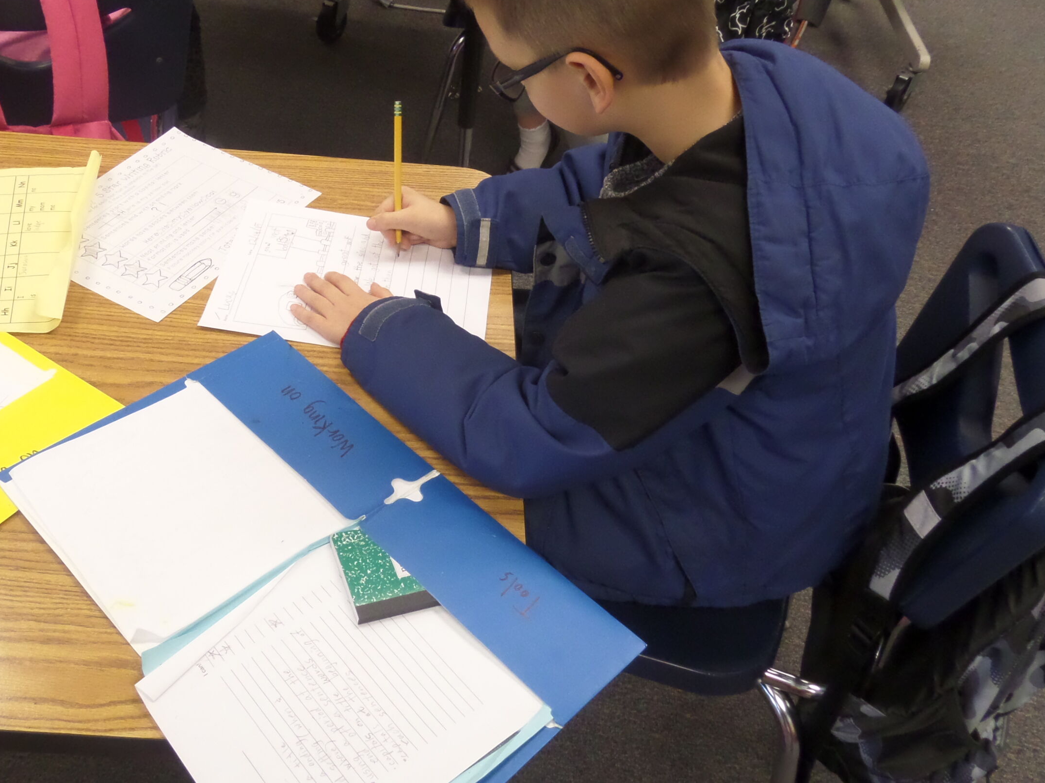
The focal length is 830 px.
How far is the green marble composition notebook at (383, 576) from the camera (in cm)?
64.6
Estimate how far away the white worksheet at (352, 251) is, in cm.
92.5
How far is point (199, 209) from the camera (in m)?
0.951
